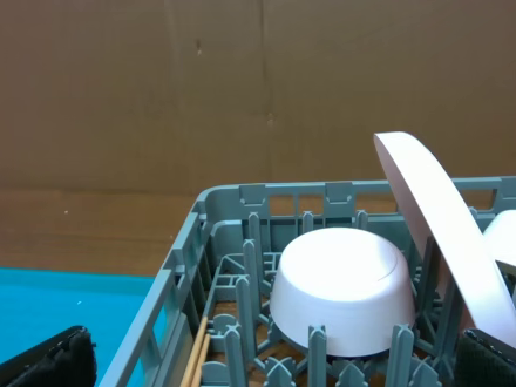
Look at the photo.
- whats the distance gripper tips -> the white bowl @ (x=343, y=289)
- 17.4 centimeters
